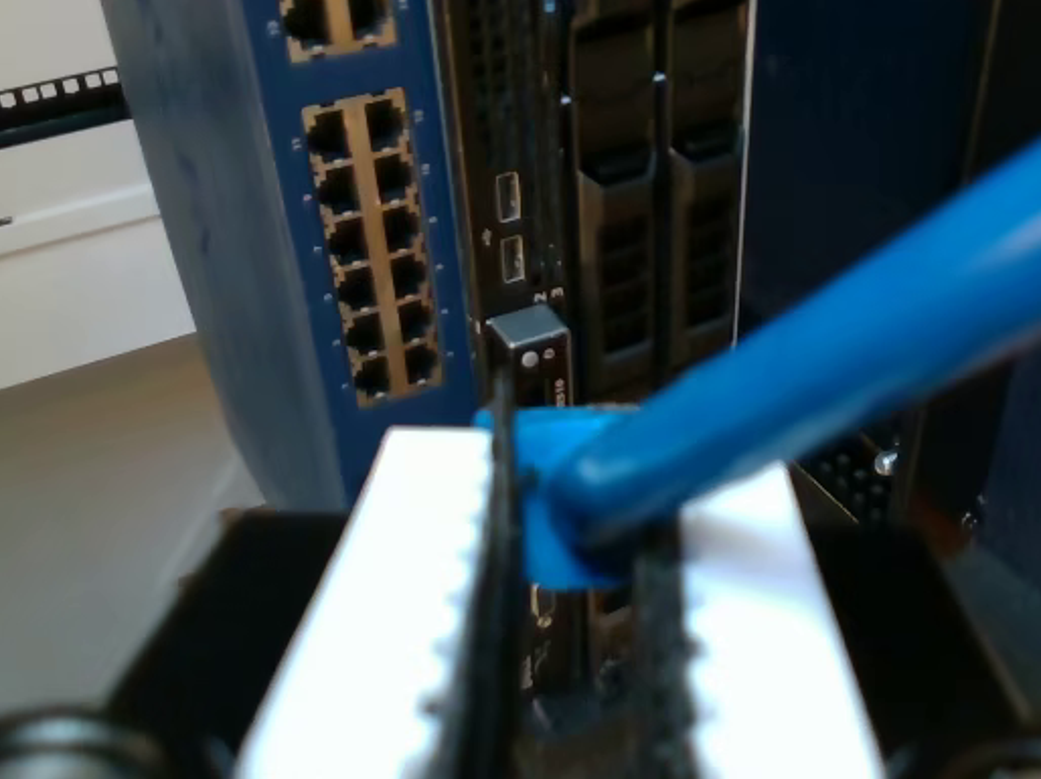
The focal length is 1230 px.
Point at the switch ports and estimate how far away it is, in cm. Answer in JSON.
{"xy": [367, 233], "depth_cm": 33.8}
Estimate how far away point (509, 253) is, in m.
0.345
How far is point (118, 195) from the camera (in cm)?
219.2
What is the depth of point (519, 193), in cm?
33.7
